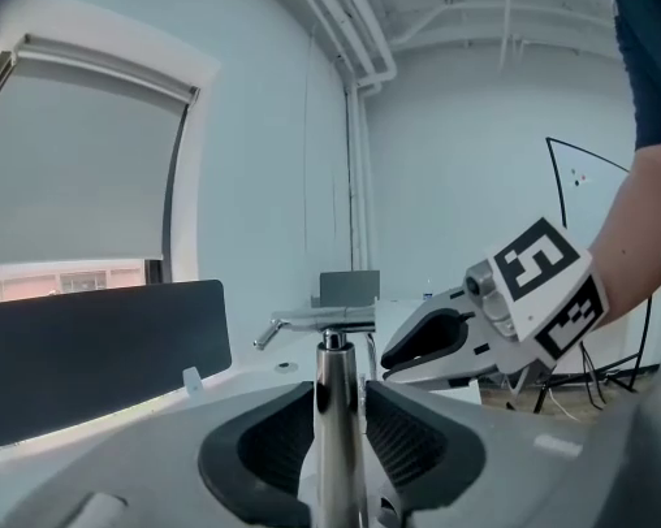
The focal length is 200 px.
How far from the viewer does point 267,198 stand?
737mm

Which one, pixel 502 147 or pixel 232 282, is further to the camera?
pixel 502 147

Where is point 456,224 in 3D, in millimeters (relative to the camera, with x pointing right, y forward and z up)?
(951, 1334, 326)

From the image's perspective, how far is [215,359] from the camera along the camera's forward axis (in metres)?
0.42

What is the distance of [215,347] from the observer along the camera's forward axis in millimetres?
429

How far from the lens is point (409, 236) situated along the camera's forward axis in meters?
1.50

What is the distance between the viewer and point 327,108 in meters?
1.19

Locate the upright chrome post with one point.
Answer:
[338,412]

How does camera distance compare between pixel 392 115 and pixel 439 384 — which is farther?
pixel 392 115

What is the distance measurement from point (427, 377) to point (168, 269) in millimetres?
802

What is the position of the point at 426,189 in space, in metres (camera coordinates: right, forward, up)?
(0.752, 1.441, 0.618)

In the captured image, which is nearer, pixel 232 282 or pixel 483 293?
pixel 483 293

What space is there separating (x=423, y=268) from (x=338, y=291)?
845 millimetres

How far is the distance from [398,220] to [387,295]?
0.63 meters

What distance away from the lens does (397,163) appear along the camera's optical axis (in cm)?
154.8

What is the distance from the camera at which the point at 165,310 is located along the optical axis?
1.138ft

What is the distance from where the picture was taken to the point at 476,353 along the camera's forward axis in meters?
0.12

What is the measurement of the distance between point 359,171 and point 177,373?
156.1 cm
